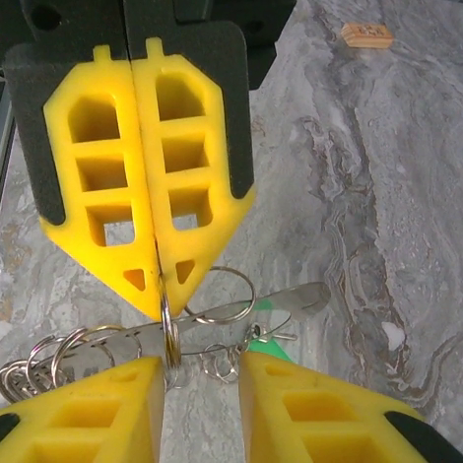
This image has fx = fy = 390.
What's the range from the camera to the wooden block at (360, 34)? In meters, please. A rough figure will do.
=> 0.47 m
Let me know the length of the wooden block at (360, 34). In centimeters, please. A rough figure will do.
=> 7 cm
